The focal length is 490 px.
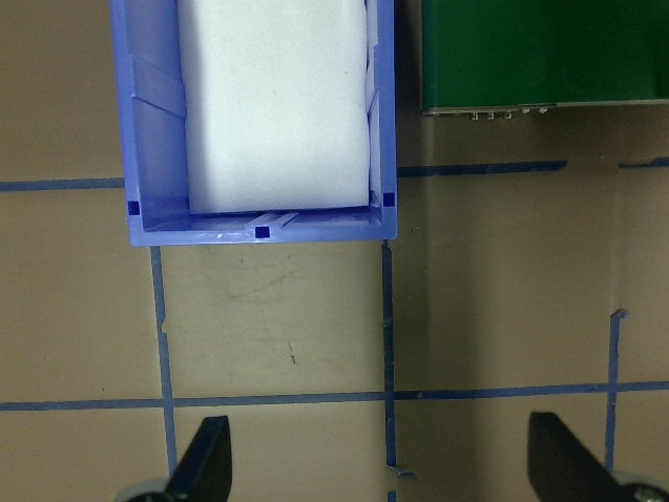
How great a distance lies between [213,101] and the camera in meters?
0.420

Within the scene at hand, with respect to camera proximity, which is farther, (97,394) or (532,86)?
(97,394)

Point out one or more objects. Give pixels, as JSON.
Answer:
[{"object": "blue bin", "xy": [147, 157]}]

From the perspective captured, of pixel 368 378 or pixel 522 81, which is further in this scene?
pixel 368 378

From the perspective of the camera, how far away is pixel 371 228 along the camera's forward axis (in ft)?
1.092

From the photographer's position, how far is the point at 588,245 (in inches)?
18.68

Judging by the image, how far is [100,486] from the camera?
0.526 meters

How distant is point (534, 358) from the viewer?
0.491 metres

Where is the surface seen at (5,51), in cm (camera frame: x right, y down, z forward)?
(-31.4, -19.0, 46.5)

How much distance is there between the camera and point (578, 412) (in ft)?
1.633

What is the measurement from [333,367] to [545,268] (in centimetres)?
23.4

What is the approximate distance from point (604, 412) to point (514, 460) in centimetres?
10.5

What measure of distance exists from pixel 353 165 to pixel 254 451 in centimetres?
31.8

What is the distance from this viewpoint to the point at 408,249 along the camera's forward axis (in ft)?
1.576

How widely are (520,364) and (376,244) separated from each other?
0.192 metres

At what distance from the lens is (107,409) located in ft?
1.683

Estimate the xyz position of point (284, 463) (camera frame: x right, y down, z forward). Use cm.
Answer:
(-5.3, 22.6, 51.6)

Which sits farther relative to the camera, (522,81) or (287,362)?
(287,362)
